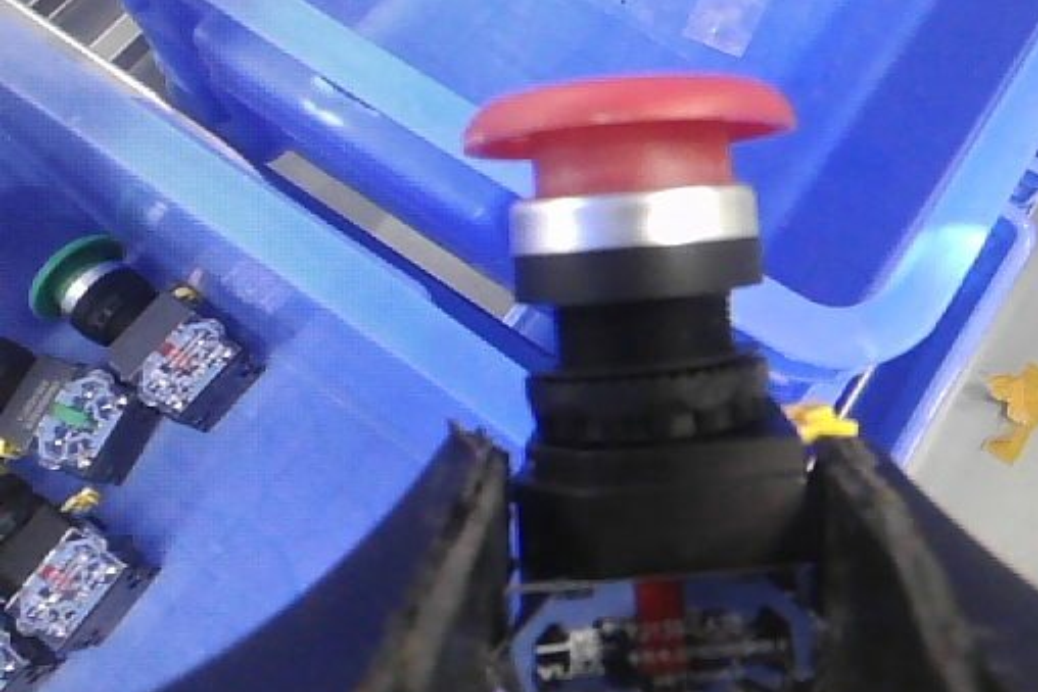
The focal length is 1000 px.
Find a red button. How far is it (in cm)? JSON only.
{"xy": [630, 139], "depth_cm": 10.6}
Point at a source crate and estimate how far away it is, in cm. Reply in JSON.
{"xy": [309, 509], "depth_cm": 37.3}
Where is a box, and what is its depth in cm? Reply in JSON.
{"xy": [859, 325], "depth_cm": 24.2}
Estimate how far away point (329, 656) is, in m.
0.072
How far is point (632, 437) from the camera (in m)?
0.106
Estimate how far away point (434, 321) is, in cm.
23.3
